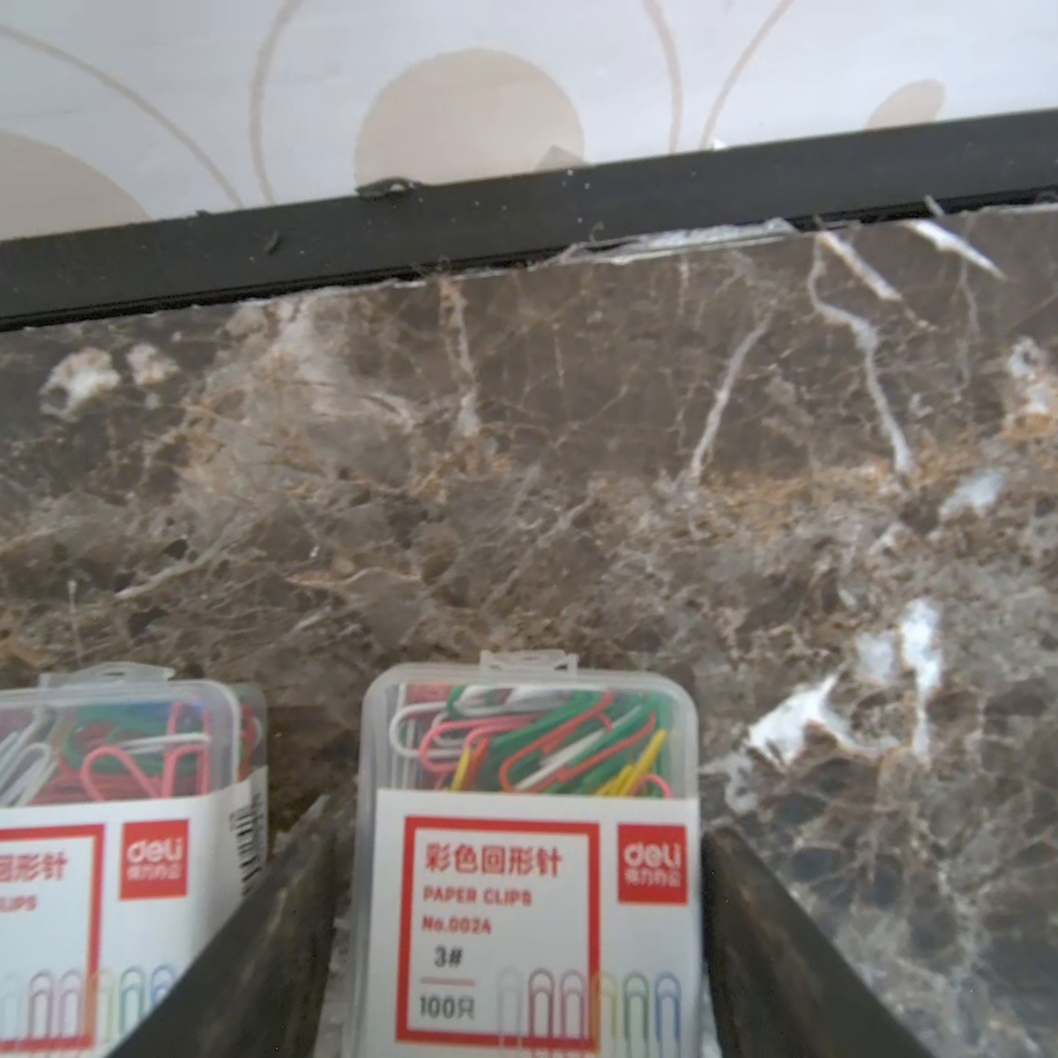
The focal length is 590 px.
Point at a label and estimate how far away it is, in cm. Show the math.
Position in the image: (534, 923)
Edges: (368, 923), (699, 928)
Apparent size = sqrt((699 - 368)^2 + (928 - 923)^2) = 331 px
Actual size: about 4.7 cm
Depth = focal length * actual size / apparent size = 590 * 4.7 / 331 = 8.4 cm
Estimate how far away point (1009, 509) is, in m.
0.117
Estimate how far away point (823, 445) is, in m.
0.120
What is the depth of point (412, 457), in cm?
12.1
